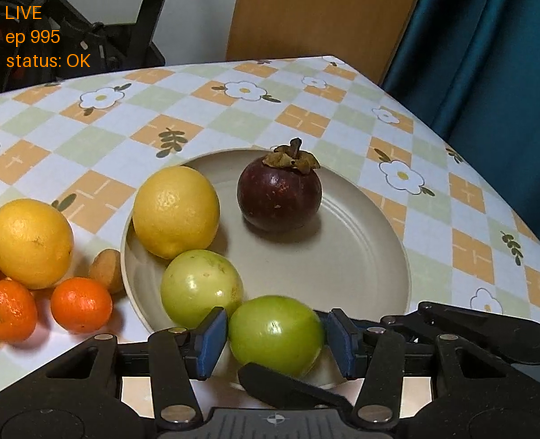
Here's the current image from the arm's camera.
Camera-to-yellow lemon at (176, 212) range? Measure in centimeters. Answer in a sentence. The picture puts the yellow lemon at (176, 212) at a depth of 18.5 cm.
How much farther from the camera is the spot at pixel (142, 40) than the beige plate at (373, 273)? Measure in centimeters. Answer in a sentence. The depth offset of the spot at pixel (142, 40) relative to the beige plate at (373, 273) is 60.0 cm.
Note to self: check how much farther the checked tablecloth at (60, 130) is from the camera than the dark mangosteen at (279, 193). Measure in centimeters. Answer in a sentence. How much farther the checked tablecloth at (60, 130) is than the dark mangosteen at (279, 193) from the camera: 7.6 cm.
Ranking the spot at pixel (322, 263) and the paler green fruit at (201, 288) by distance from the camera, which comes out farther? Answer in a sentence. Between the spot at pixel (322, 263) and the paler green fruit at (201, 288), the one lying at greater depth is the spot at pixel (322, 263).
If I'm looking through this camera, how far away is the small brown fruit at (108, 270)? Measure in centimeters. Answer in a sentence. From the lens, the small brown fruit at (108, 270) is about 18.1 cm away.
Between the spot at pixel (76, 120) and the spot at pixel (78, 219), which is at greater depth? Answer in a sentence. Of the pair the spot at pixel (76, 120) and the spot at pixel (78, 219), the one farther out is the spot at pixel (76, 120).
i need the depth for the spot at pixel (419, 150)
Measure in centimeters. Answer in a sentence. Along the camera's viewing axis, the spot at pixel (419, 150) is 40.1 cm out.
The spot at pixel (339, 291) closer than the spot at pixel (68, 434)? nope
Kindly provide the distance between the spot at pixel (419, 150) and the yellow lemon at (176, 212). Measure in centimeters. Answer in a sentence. The actual distance between the spot at pixel (419, 150) and the yellow lemon at (176, 212) is close to 34.0 cm.
